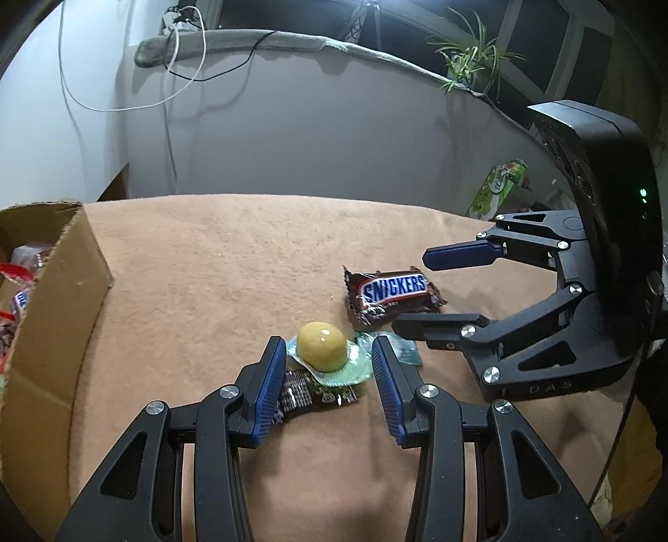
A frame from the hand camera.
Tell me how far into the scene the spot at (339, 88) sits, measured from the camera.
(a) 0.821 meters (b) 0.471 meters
b

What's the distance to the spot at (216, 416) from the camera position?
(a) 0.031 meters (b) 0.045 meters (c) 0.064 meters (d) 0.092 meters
c

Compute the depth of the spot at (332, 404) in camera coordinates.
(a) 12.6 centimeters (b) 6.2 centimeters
a

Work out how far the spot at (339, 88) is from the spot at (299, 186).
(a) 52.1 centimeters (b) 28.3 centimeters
b

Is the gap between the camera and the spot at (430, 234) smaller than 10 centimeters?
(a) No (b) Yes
a

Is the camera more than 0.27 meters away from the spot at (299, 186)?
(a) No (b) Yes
b

